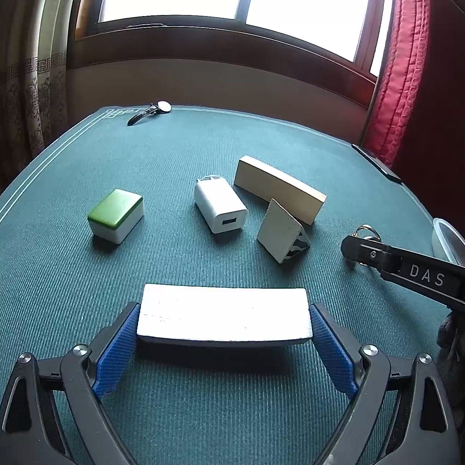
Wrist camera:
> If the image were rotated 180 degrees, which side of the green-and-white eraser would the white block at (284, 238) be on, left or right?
Left
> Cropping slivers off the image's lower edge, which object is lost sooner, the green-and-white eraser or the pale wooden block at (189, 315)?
The pale wooden block
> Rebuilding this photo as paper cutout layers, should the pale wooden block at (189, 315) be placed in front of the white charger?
Yes
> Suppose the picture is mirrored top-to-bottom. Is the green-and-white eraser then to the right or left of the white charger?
Left
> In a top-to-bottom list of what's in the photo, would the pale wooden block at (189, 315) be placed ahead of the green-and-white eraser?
No
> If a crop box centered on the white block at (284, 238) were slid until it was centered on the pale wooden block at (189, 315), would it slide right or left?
Left
